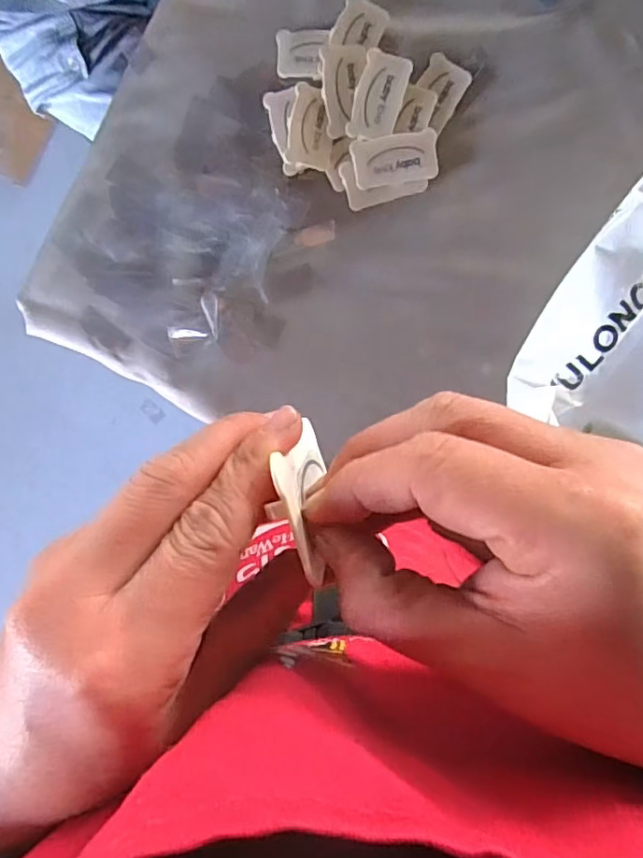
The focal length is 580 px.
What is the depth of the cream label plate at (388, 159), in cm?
52.3
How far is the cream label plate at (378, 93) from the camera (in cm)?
52.0
